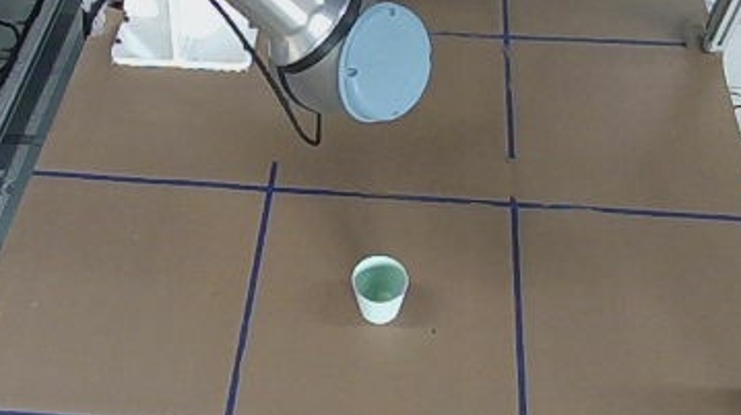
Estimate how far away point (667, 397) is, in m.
1.050
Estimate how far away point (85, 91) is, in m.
1.376
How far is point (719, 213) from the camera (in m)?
1.225
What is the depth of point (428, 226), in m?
1.213
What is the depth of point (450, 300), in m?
1.135
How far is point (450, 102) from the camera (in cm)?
136.6
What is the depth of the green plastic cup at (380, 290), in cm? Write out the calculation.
Edge pixels: (380, 254), (380, 325)
Real size: about 10.2 cm
Size in pixels = 325 - 254 = 71 px
Focal length: about 760 px
Depth = focal length * real size / size in pixels = 760 * 10.2 / 71 = 109.2 cm
